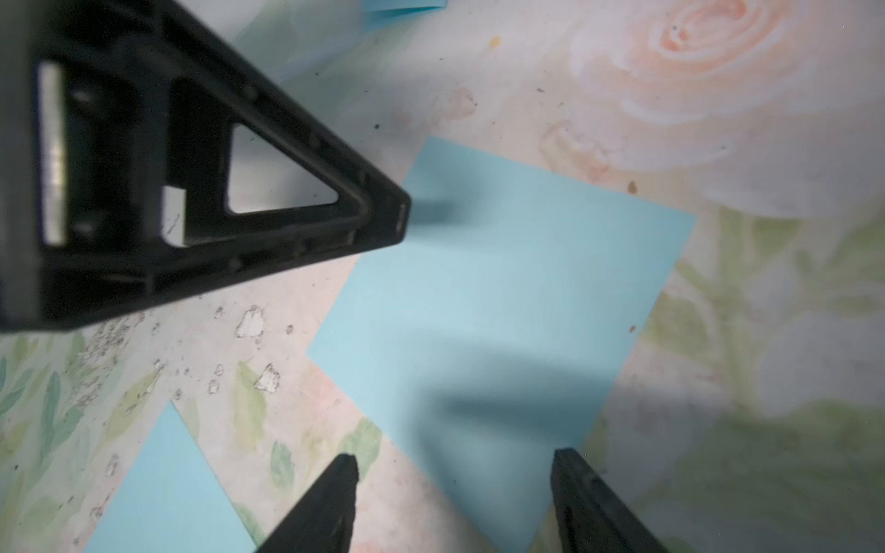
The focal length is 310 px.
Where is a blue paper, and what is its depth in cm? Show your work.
Location: (474, 340)
Opposite edges: (412, 458), (561, 176)
Size in the image = √((561 − 412)² + (458 − 176)²) = 319 px
Physical size ≈ 11.7 cm
Depth = focal length × physical size / size in the image = 310 × 11.7 / 319 = 11.4 cm
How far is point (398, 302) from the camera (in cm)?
13.8
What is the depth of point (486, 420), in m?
0.110
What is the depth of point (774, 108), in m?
0.102
